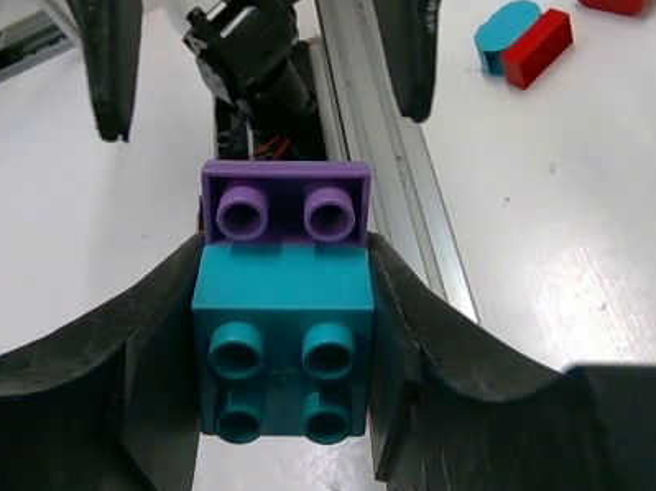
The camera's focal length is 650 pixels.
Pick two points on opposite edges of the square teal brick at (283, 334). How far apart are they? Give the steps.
Actual size ≈ 3.5 cm
Endpoints: (283, 245), (283, 435)
Size in pixels = 435 - 245 = 190 px
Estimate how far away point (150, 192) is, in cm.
64.5
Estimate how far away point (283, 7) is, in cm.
52.5
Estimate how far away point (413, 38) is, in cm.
14.2
